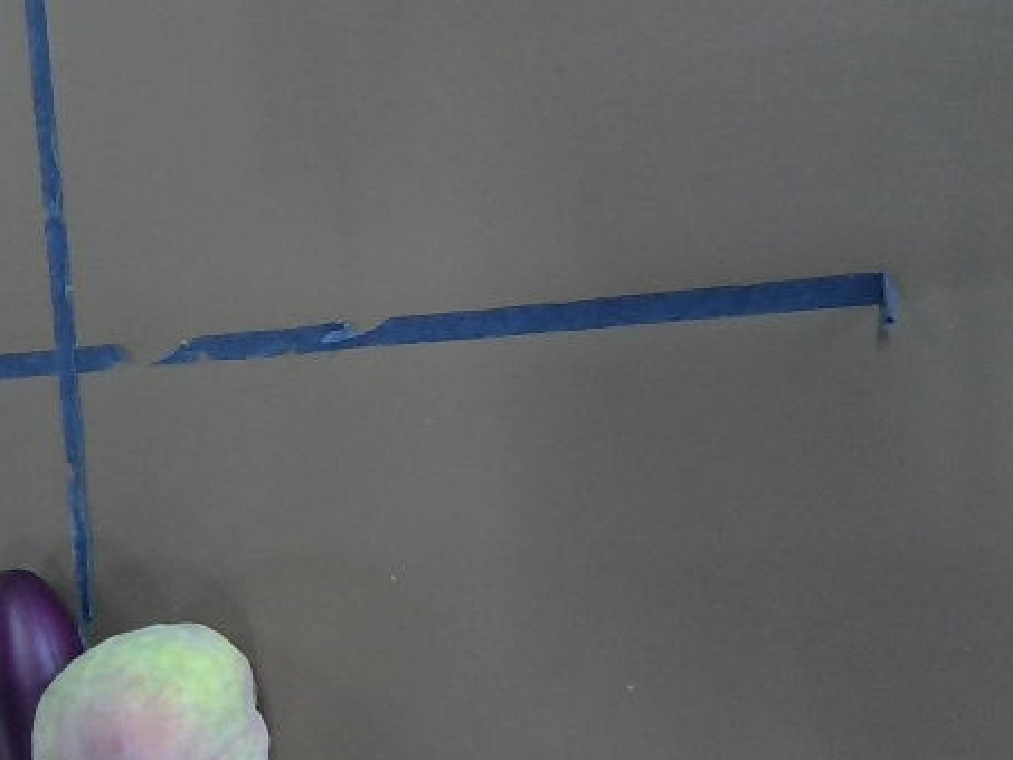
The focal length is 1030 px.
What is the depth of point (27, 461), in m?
0.422
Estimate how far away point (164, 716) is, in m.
0.332
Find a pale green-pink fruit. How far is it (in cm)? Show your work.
Pixel: (150, 723)
Edge pixels: (36, 717), (260, 717)
Size in the image = 260 − 36 = 224 px
Actual size ≈ 7.4 cm
Depth = focal length × actual size ÷ size in the image = 1030 × 7.4 ÷ 224 = 34.0 cm
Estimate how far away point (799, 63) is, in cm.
32.5
